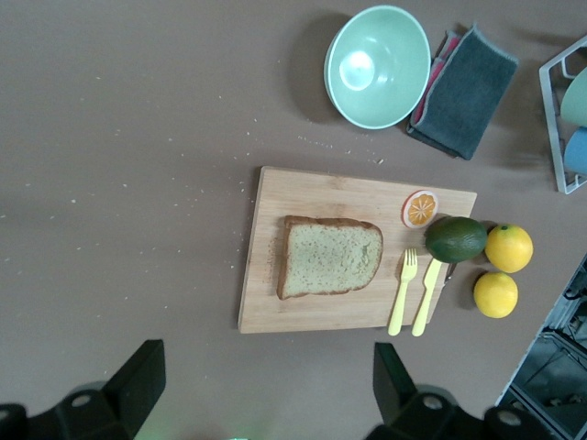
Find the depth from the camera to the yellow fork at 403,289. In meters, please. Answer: 0.549 meters
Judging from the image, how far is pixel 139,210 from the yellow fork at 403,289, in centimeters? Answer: 39.2 centimeters
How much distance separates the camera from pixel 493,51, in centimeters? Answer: 45.0 centimeters
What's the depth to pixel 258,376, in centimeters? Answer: 55.6 centimeters
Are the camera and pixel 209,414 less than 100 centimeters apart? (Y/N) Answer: Y
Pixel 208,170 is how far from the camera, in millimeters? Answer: 412 millimeters
